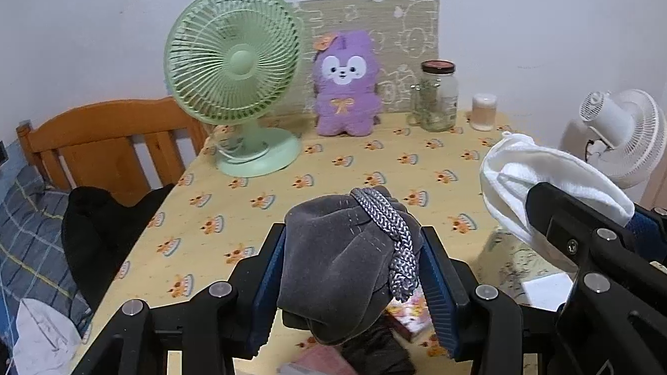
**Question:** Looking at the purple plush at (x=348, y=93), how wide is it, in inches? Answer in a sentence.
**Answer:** In reality, the purple plush at (x=348, y=93) is 5.2 in wide.

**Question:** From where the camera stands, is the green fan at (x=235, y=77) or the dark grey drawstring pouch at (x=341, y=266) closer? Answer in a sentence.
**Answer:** Checking the green fan at (x=235, y=77) against the dark grey drawstring pouch at (x=341, y=266), the one with less depth is the dark grey drawstring pouch.

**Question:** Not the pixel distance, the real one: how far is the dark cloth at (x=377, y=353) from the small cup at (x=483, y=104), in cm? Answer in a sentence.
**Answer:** The 3D distance between the dark cloth at (x=377, y=353) and the small cup at (x=483, y=104) comes to 54.6 cm.

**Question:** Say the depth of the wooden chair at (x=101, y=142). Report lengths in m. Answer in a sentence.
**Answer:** From where the picture was taken, the wooden chair at (x=101, y=142) is about 0.720 m away.

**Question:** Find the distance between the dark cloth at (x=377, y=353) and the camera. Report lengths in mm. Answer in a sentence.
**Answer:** The z-distance from the camera to the dark cloth at (x=377, y=353) is 216 mm.

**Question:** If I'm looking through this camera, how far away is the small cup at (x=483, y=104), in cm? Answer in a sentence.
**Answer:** Looking through the camera, the small cup at (x=483, y=104) is about 61.2 cm away.

